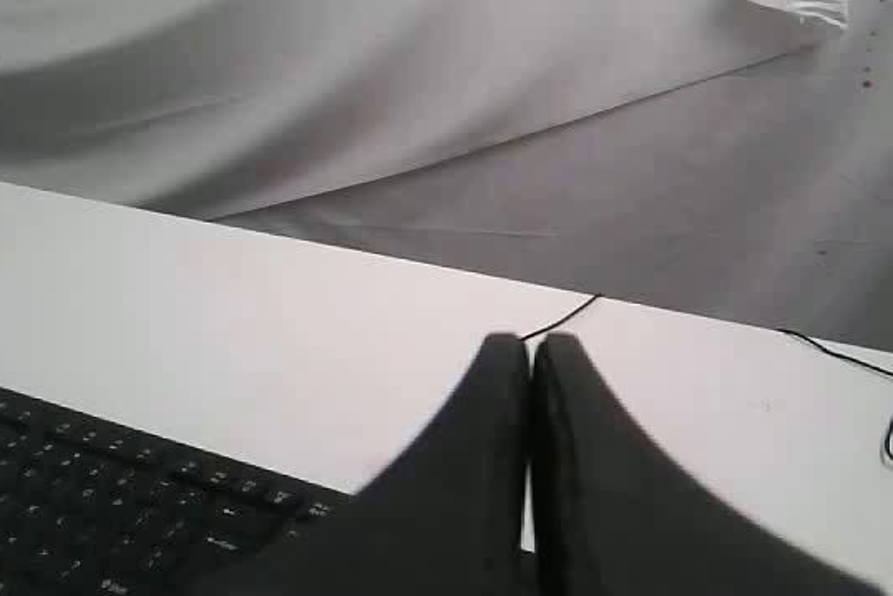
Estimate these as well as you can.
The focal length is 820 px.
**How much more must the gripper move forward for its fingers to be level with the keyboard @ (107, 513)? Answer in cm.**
22.2

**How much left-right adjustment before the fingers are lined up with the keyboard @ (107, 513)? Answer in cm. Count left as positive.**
+19.7

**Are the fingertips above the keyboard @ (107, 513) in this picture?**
yes

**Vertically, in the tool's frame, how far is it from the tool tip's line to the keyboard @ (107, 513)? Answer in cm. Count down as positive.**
+20.4

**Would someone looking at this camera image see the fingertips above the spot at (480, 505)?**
yes

